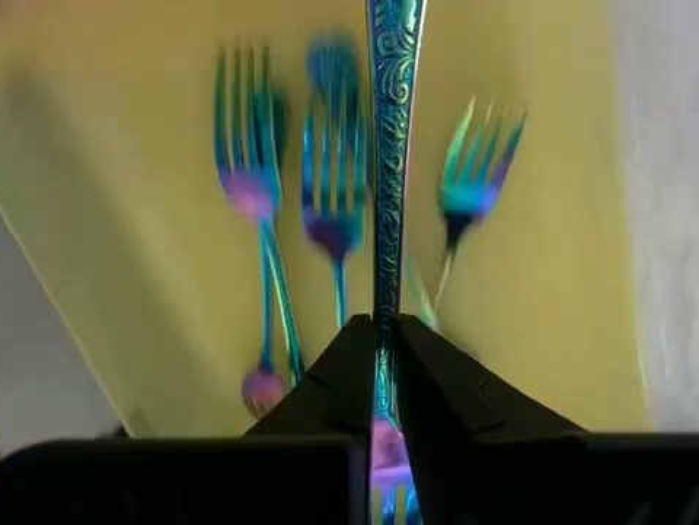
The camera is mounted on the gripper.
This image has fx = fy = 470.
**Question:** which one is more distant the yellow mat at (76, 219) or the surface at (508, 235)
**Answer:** the yellow mat at (76, 219)

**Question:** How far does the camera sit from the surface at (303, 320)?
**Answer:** 22.5 cm

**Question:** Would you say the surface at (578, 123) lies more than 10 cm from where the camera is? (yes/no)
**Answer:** yes

